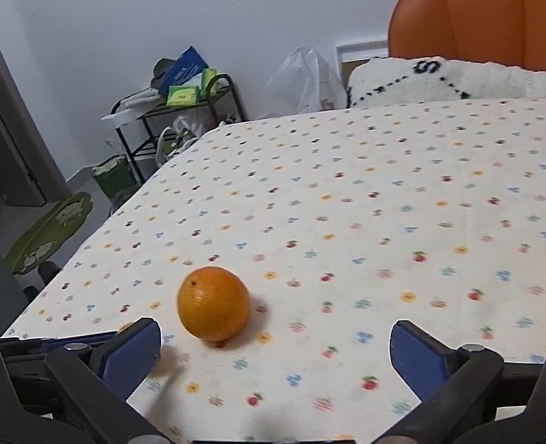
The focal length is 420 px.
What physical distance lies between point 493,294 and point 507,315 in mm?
17

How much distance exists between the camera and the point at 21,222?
8.397ft

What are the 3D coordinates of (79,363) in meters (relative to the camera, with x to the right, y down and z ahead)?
(-0.042, 0.031, 0.082)

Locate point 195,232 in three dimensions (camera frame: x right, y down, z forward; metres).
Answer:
(-0.063, 0.009, 0.337)

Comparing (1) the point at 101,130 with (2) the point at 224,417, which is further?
(1) the point at 101,130

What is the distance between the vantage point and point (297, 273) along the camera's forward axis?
0.26 metres

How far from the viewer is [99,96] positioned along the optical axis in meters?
2.21

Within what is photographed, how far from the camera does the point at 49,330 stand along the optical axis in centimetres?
28.5

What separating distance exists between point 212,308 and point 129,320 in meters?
0.09

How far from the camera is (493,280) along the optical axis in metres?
0.20

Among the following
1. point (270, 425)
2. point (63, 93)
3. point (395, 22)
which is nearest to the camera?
point (270, 425)

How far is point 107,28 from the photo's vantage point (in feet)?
6.23

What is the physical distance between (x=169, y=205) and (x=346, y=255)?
0.20m

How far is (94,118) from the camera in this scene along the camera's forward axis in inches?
91.60

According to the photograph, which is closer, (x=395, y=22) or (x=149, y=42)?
(x=395, y=22)

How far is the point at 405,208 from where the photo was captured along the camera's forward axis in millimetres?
280

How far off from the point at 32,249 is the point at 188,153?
2.11 m

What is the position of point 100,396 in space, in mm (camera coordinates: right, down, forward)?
(-32, 33, 70)

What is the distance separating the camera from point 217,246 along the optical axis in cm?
31.1

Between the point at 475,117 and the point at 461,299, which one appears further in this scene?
the point at 475,117

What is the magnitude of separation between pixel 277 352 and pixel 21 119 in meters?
2.63

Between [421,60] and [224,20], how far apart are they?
1.28 metres

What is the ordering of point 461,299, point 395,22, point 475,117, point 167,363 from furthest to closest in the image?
point 395,22 > point 475,117 > point 167,363 > point 461,299
